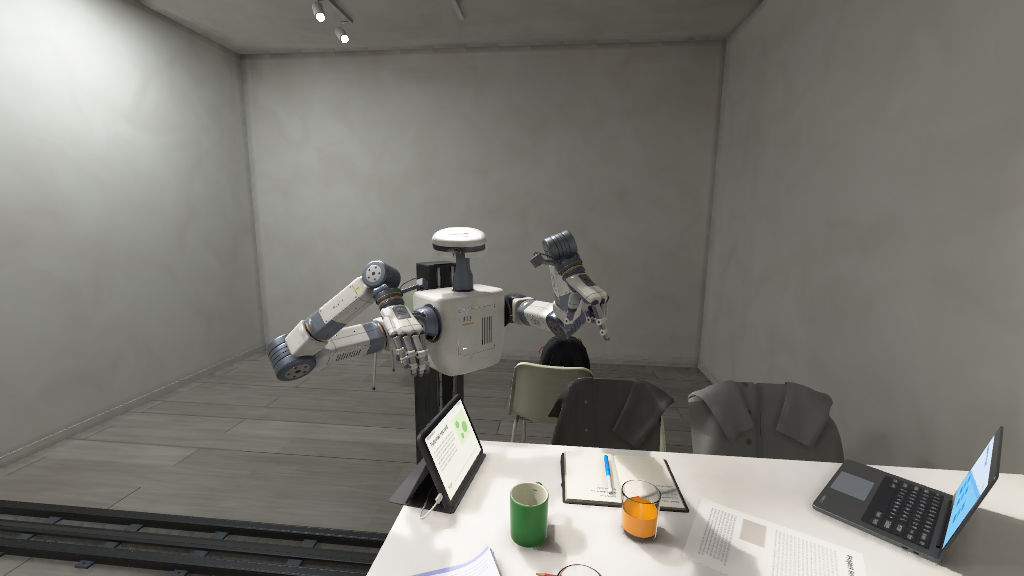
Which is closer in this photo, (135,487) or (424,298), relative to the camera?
(424,298)

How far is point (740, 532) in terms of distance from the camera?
0.904m

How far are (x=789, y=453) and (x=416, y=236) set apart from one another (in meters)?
3.410

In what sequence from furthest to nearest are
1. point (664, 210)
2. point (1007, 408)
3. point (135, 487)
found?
point (664, 210)
point (135, 487)
point (1007, 408)

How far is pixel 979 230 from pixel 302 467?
3129 millimetres

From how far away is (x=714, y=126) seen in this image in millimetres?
3723

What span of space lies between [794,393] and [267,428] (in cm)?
300.0

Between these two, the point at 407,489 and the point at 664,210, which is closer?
the point at 407,489

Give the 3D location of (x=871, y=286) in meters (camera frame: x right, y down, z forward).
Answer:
(1.584, -0.007, 1.879)

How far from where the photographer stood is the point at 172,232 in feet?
11.110

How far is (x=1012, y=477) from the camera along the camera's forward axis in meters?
1.109

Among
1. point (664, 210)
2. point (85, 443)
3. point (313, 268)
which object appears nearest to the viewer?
point (85, 443)

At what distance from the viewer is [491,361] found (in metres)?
1.494

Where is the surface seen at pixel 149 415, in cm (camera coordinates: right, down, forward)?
(-254.5, 89.5, 299.3)

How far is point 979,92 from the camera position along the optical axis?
141.8cm

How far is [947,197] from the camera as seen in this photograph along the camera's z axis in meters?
1.524

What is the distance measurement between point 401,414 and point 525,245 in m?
1.892

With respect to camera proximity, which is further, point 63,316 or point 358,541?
point 63,316

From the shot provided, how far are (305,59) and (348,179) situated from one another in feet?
3.776

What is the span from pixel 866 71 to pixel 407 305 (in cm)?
332.2

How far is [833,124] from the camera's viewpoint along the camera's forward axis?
85.38 inches

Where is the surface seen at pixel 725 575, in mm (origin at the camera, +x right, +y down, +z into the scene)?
(398, 535, 794)

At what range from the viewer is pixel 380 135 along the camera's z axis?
4034 millimetres
